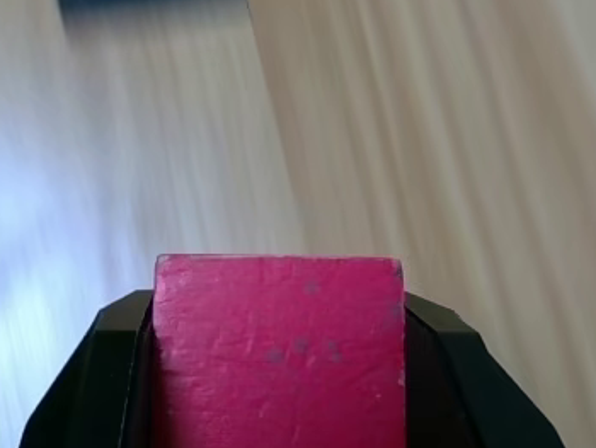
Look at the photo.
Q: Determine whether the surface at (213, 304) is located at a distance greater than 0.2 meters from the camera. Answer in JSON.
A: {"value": false}
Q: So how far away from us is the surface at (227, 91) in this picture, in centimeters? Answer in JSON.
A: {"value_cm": 17.1}
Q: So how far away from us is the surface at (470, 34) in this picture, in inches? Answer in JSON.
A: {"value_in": 7.2}
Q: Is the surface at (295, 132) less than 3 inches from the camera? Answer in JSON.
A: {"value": false}
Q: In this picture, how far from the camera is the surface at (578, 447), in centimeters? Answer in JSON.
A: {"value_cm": 15.3}
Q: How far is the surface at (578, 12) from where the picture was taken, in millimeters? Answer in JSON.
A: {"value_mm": 189}
